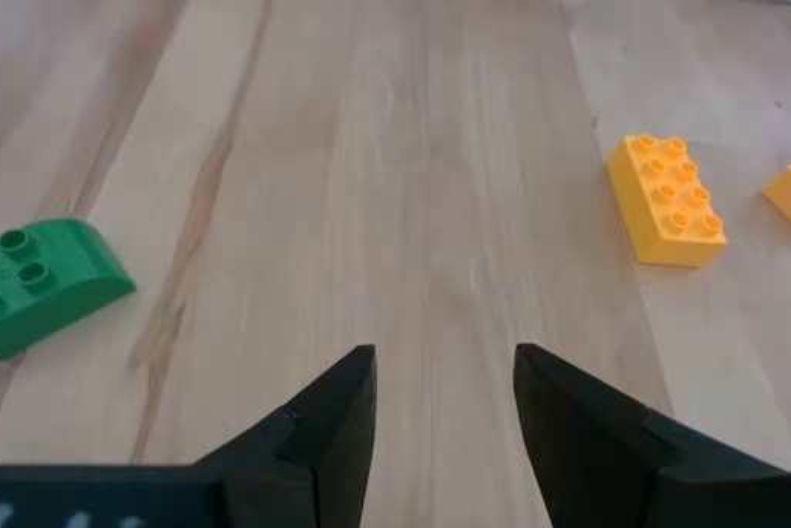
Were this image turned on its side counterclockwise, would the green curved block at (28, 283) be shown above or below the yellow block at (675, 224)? Below.
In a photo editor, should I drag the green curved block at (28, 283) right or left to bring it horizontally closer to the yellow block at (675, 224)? Right.
